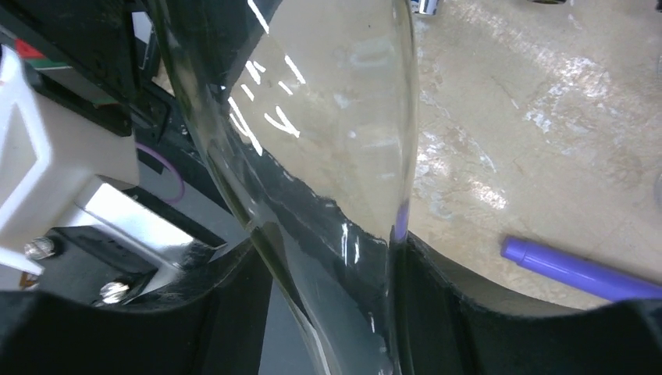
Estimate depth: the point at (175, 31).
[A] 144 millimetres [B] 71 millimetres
A
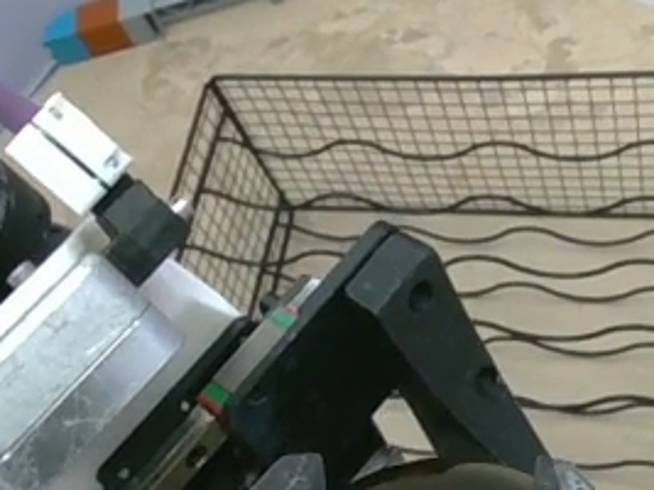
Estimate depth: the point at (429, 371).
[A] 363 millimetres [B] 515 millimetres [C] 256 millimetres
C
